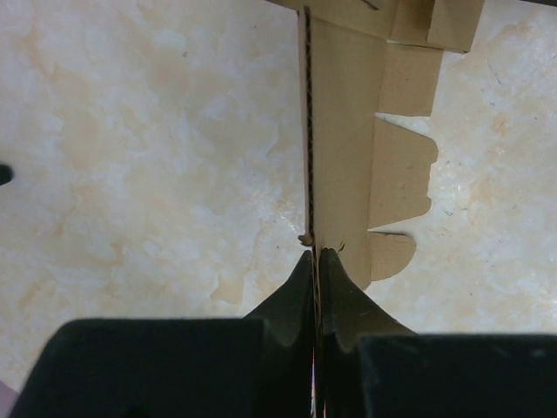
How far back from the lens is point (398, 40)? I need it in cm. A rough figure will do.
Its depth is about 24 centimeters.
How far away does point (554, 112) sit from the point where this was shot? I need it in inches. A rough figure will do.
Close to 9 inches.
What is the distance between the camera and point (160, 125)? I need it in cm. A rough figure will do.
Estimated at 31 centimeters.
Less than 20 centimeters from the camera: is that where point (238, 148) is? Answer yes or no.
no
